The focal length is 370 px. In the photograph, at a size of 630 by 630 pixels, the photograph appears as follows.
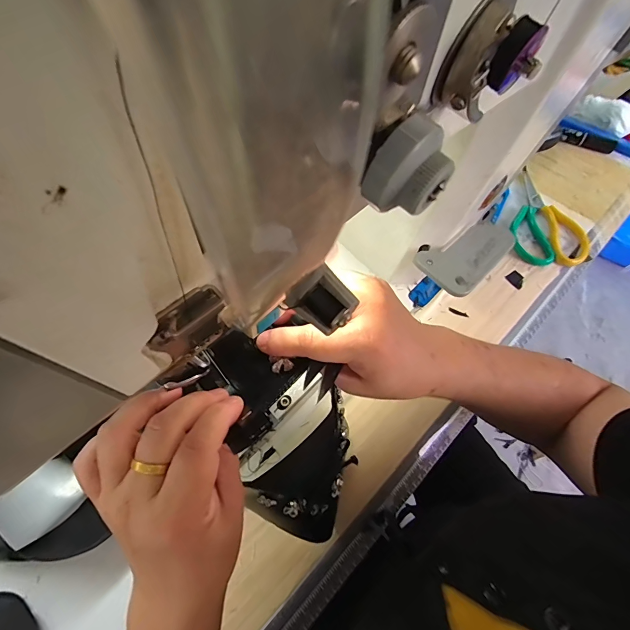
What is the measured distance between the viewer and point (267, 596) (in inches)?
13.53

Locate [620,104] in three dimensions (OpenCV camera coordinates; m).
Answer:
(0.488, -0.336, 0.583)

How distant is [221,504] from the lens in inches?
7.93

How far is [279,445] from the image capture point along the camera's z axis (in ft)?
1.318

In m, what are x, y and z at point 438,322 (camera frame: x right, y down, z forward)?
(0.160, 0.010, 0.474)

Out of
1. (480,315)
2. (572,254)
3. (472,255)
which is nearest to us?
(472,255)

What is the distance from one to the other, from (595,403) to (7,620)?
55.4 centimetres

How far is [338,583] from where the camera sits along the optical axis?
357 mm

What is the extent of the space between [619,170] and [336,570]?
0.691 meters

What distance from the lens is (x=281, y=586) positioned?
0.348 m

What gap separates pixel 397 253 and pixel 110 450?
0.355 meters

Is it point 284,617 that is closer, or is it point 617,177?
point 284,617

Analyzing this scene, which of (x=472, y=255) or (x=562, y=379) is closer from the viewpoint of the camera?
(x=562, y=379)

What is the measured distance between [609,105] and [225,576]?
2.681 ft

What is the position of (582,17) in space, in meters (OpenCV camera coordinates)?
(0.136, -0.152, 0.186)

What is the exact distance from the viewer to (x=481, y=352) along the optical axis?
0.914ft

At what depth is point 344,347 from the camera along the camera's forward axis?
212 millimetres

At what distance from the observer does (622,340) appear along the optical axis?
1240 mm

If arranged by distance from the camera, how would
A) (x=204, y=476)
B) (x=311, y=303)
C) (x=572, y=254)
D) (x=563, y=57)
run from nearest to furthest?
1. (x=311, y=303)
2. (x=204, y=476)
3. (x=563, y=57)
4. (x=572, y=254)

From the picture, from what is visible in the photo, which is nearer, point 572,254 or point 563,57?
point 563,57

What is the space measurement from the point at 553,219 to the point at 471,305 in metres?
0.201

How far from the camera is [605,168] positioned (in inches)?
22.49

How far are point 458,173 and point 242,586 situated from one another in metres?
0.423
